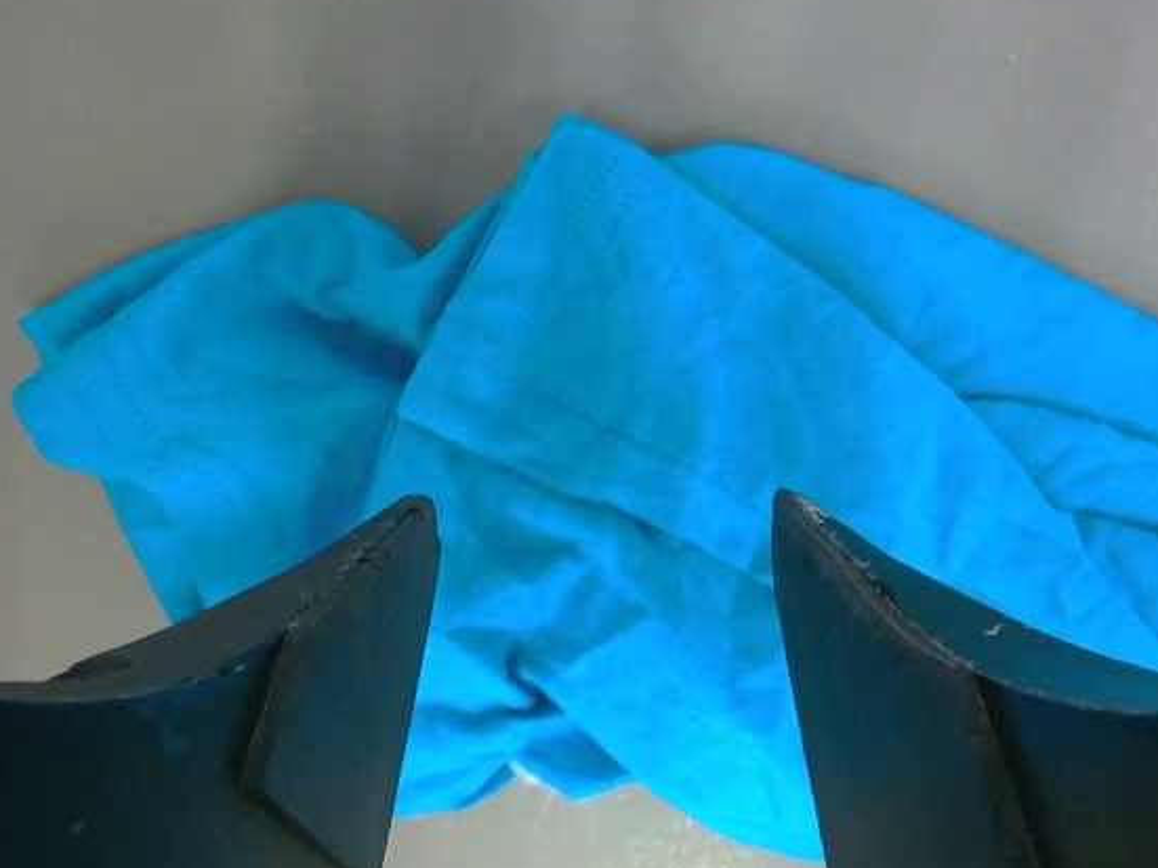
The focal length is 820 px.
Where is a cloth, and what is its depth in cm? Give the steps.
Location: (648, 343)
Edge pixels: (609, 787), (677, 154)
Size in pixels = sqrt((677 - 609)**2 + (787 - 154)**2) = 637 px
True size ~ 14.5 cm
Distance from the camera = focal length * true size / size in pixels = 820 * 14.5 / 637 = 18.7 cm
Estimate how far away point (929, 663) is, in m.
0.076
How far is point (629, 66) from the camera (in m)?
0.178
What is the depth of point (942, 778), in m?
0.072
